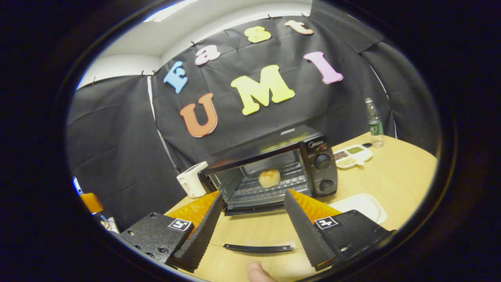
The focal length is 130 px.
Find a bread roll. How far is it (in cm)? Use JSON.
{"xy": [269, 178], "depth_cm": 37.9}
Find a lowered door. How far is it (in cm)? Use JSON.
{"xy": [254, 206], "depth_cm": 31.2}
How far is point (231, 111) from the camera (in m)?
0.775
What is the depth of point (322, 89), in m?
0.598
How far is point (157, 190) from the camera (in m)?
0.683
